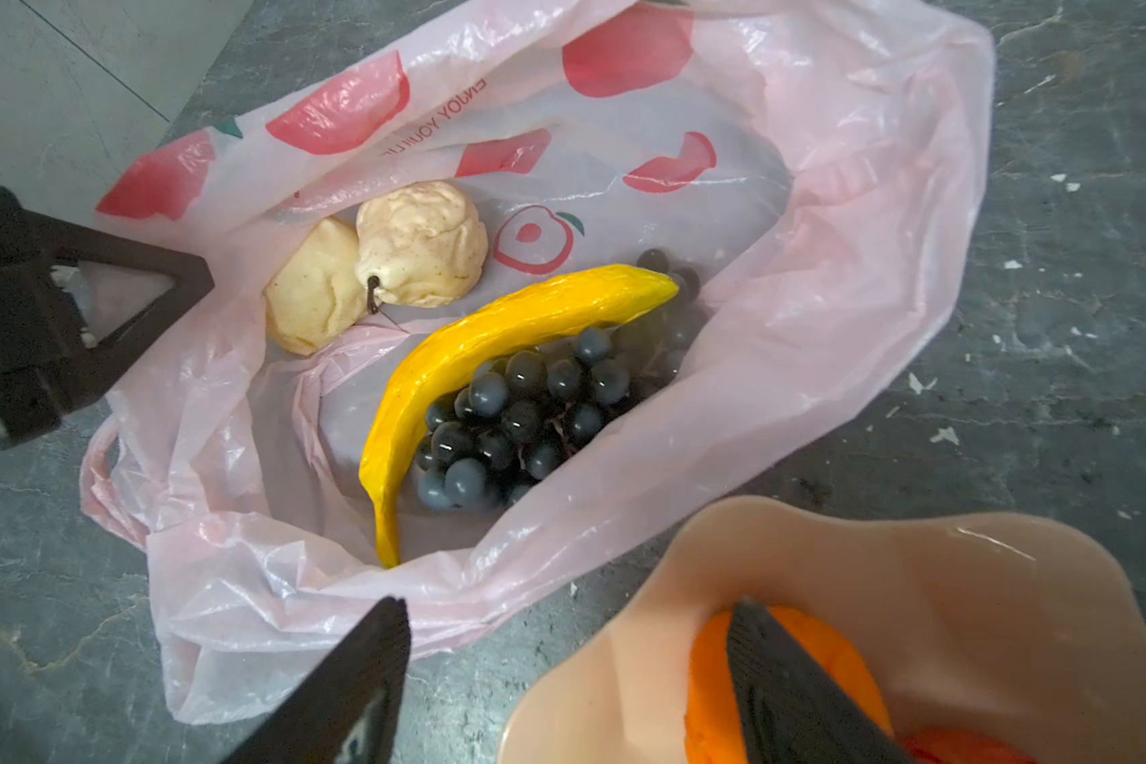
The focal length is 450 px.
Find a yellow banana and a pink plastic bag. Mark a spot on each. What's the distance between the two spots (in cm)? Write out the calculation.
Yellow banana: at (495, 347), depth ≈ 23.3 cm
Pink plastic bag: at (863, 165), depth ≈ 15.1 cm
Gap across the image ≈ 14.7 cm
Depth gap = 23.3 - 15.1 = 8.2 cm
Distance = √(gap across the image² + depth gap²) = √(14.7² + 8.2²) = 16.8 cm
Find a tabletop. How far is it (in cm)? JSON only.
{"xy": [1109, 305], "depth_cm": 21.0}
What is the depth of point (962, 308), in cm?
22.3
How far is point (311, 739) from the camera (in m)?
0.061
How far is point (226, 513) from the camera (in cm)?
20.1
